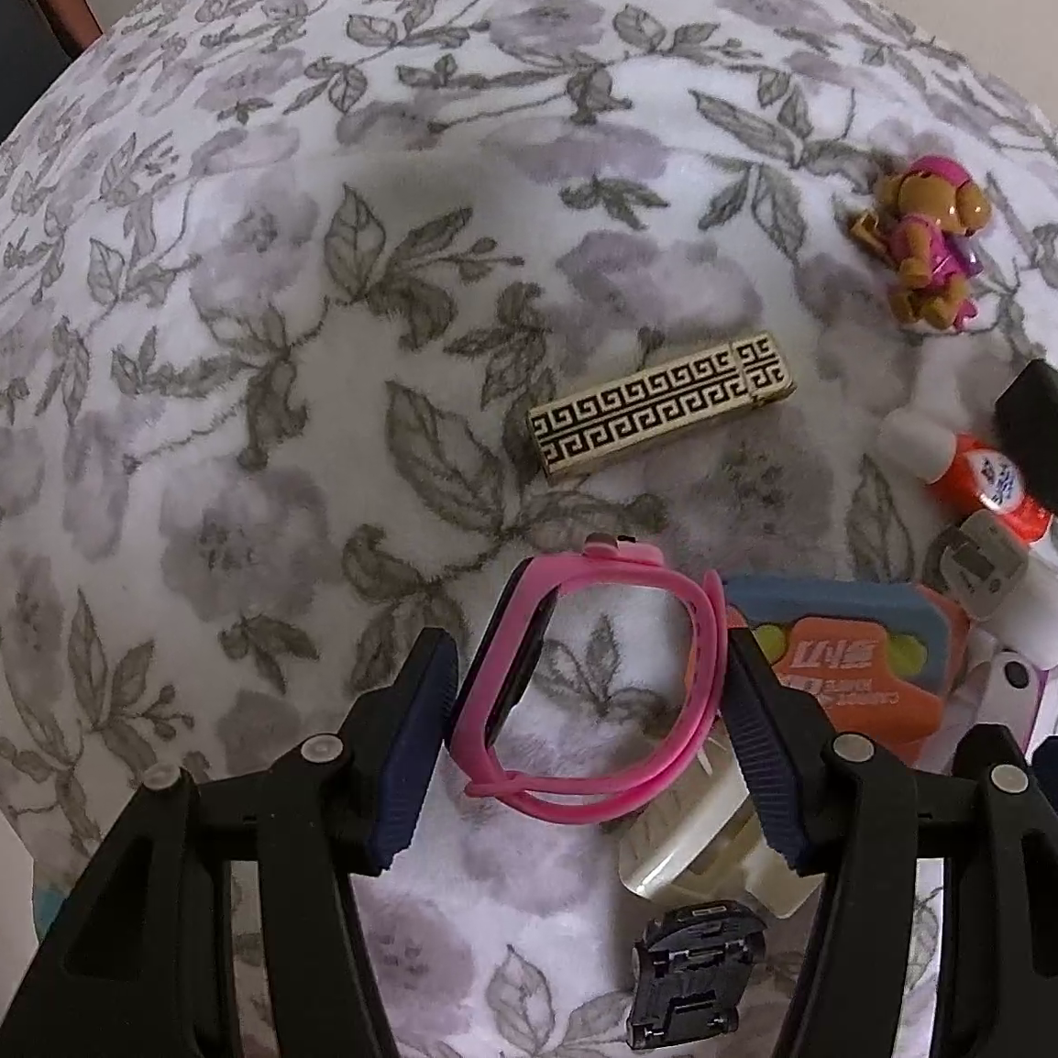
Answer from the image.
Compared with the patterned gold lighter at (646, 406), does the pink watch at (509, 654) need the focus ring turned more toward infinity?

No

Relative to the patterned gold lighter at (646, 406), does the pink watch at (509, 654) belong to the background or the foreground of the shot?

The foreground

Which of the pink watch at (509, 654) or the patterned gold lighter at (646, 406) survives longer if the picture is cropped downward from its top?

The pink watch

